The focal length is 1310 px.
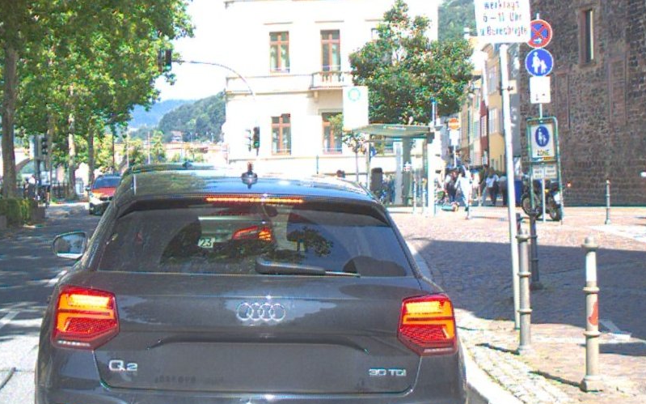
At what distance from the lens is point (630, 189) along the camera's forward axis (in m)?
46.4

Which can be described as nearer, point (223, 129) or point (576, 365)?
point (576, 365)

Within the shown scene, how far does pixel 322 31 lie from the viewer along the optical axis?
69.0 metres

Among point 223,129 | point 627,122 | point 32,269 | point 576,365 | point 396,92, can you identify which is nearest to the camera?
point 576,365

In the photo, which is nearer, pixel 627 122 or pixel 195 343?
pixel 195 343

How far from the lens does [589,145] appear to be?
1965 inches

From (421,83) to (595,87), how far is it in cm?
876

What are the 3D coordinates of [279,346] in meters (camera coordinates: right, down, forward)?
(-0.17, 0.52, 4.95)

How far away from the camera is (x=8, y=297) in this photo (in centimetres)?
1594

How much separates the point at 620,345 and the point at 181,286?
19.0ft

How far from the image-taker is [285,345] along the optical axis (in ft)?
16.4

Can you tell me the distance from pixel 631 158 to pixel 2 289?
108 ft

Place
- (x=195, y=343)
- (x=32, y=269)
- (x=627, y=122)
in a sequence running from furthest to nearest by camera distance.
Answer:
(x=627, y=122), (x=32, y=269), (x=195, y=343)

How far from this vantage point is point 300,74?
6890 cm

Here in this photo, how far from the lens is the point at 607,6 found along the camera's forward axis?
157 feet

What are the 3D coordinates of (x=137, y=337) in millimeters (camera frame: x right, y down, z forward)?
(-701, 486, 4888)

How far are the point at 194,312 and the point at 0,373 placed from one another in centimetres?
526

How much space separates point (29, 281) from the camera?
1878cm

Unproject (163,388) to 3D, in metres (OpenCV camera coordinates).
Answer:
(-0.59, 0.66, 4.84)

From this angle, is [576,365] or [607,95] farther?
[607,95]

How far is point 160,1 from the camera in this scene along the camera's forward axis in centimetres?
4240

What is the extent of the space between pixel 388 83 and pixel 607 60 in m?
9.59

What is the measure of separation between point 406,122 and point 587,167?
906 cm
